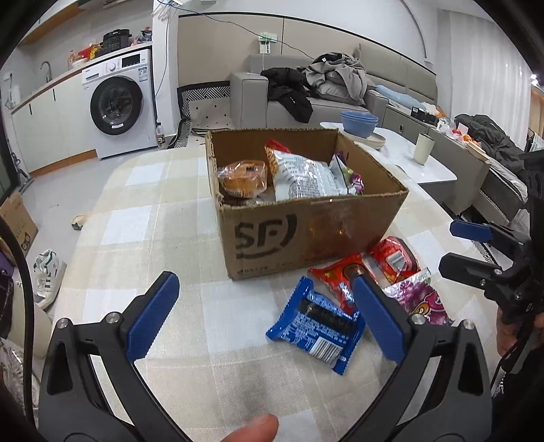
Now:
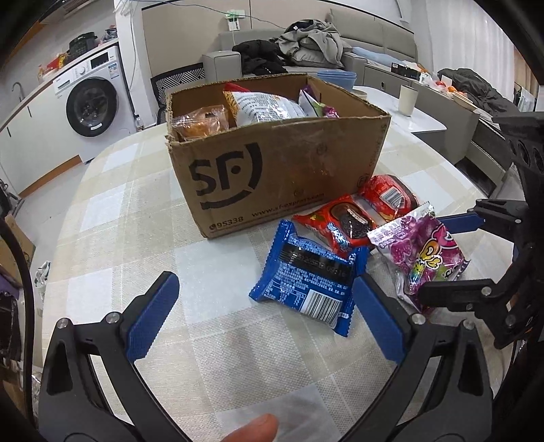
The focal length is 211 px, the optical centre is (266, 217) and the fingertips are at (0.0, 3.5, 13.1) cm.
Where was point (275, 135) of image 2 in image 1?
[312, 209]
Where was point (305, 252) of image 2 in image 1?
[320, 307]
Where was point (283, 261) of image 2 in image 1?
[301, 313]
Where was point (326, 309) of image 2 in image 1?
[329, 353]
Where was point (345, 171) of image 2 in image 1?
[361, 235]
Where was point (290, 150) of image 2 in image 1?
[321, 220]
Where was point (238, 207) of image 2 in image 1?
[266, 259]
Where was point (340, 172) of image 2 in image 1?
[357, 236]
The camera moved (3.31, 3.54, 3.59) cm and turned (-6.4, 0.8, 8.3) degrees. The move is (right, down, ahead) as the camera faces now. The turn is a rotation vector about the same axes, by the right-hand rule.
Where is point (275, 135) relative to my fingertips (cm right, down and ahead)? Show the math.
In image 1: (312, 209)
Lens distortion: too large to triangulate
Depth: about 18.4 cm
Right of the camera: about 0.8 cm
Down from the camera: about -7.6 cm
From the fingertips = (right, down, depth) - fingertips = (0.8, -7.6, 18.4) - (0.0, 3.5, 13.1) = (0.8, -11.1, 5.3) cm
Between the fingers? no
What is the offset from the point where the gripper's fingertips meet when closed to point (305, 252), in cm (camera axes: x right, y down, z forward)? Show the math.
In image 1: (320, 307)
Lens distortion: too large to triangulate
Depth: about 20.4 cm
Right of the camera = (x - centre x) * depth / focal length = (305 - 266) * 20.4 / 211 = 3.8 cm
Down from the camera = (y - centre y) * depth / focal length = (252 - 217) * 20.4 / 211 = 3.4 cm
From the fingertips = (right, down, depth) - fingertips = (3.8, 3.4, 20.4) - (0.0, 3.5, 13.1) = (3.8, -0.1, 7.3) cm
Between the fingers? no
